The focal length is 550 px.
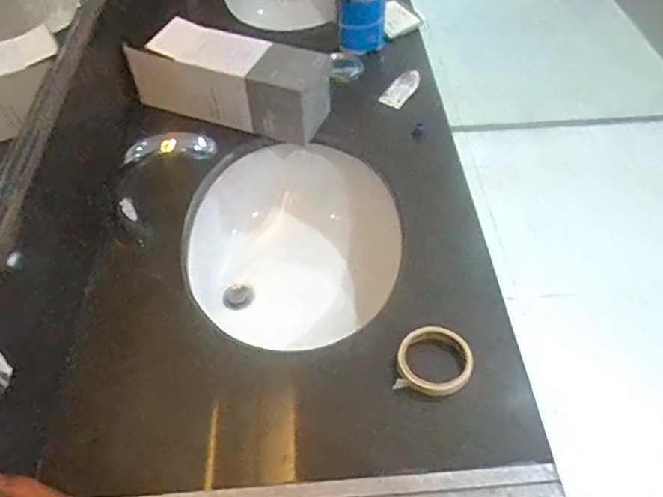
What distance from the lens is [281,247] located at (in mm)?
1041

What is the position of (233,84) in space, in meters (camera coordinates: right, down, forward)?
(-0.163, -0.274, 0.915)

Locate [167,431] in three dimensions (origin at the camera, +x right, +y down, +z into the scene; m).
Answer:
(-0.203, 0.226, 0.678)

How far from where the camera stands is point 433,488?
606 mm

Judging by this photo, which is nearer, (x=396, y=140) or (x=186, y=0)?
(x=396, y=140)

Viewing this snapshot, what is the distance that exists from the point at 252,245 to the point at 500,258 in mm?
1237

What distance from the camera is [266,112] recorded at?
934mm

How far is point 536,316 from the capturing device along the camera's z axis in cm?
205.0

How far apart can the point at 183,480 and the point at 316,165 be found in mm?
581

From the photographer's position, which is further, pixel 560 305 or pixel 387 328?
pixel 560 305

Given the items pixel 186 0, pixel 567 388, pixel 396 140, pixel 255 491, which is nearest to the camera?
pixel 255 491

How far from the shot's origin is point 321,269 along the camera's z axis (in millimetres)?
1015

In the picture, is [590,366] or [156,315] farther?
[590,366]

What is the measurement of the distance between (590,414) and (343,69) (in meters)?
1.789

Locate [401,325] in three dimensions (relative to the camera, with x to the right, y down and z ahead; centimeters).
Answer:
(9.3, 10.2, 73.2)

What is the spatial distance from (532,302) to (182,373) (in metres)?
1.605

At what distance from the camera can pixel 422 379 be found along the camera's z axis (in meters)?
0.694

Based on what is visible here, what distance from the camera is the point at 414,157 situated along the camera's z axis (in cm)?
96.9

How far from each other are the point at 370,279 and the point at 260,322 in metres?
0.214

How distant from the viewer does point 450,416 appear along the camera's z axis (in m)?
0.680

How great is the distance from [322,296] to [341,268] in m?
0.061

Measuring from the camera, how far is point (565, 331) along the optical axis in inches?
79.50

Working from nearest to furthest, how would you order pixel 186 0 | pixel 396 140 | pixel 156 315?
pixel 156 315 → pixel 396 140 → pixel 186 0
